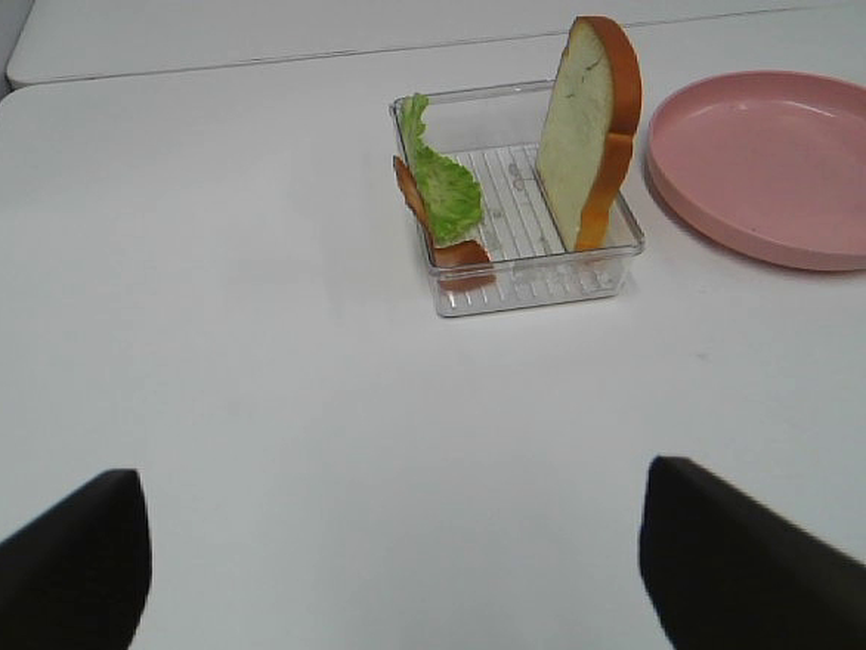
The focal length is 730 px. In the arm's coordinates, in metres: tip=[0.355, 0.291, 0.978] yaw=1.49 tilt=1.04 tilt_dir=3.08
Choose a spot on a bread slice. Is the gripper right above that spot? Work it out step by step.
Bread slice: pixel (585, 151)
Spot straight below the gripper: below the image
Gap right in the image ≈ 0.121 m
Gap up in the image ≈ 0.320 m
Image right, in the arm's axes = (cos(yaw), sin(yaw)) = (cos(1.49), sin(1.49)) = (0.081, 0.997)
Image up, in the arm's axes = (-sin(yaw), cos(yaw)) = (-0.997, 0.081)
Move = gap right × image right + gap up × image up = 0.121 × (0.081, 0.997) + 0.320 × (-0.997, 0.081) = (-0.309, 0.147) m
Target = tip + move = (0.355, 0.291) + (-0.309, 0.147) = (0.046, 0.438) m
Length of the move = √((-0.309)² + 0.147²) = 0.342 m
Lined up (within 0.02 m)? 0.342 ≥ 0.02, so no
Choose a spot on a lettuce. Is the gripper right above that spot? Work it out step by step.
Lettuce: pixel (449, 191)
Spot straight below the gripper: below the image
Gap right in the image ≈ 0.041 m
Gap up in the image ≈ 0.359 m
Image right, in the arm's axes = (cos(yaw), sin(yaw)) = (cos(1.49), sin(1.49)) = (0.081, 0.997)
Image up, in the arm's axes = (-sin(yaw), cos(yaw)) = (-0.997, 0.081)
Move = gap right × image right + gap up × image up = 0.041 × (0.081, 0.997) + 0.359 × (-0.997, 0.081) = (-0.355, 0.070) m
Target = tip + move = (0.355, 0.291) + (-0.355, 0.070) = (0.000, 0.361) m
Length of the move = √((-0.355)² + 0.070²) = 0.362 m
Lined up (within 0.02 m)? 0.362 ≥ 0.02, so no
